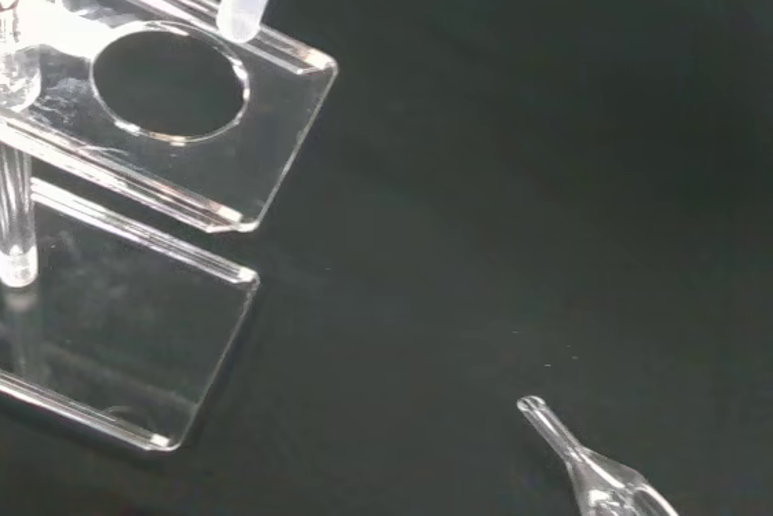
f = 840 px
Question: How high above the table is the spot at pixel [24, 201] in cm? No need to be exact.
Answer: Roughly 7 cm.

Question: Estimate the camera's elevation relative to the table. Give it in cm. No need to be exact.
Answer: Roughly 38 cm.

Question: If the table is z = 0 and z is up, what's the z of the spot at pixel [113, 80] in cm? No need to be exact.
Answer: Roughly 17 cm.

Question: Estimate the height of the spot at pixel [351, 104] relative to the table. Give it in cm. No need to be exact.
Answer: Roughly 0 cm.

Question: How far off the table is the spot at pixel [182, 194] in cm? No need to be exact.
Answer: Roughly 17 cm.

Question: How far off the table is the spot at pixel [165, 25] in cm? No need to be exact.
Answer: Roughly 17 cm.

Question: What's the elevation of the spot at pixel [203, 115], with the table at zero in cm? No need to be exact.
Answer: Roughly 17 cm.

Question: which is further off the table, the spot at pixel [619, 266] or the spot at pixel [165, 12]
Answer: The spot at pixel [165, 12].

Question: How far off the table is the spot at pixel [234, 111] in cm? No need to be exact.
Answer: Roughly 17 cm.

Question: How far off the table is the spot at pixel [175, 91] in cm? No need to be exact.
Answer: Roughly 17 cm.

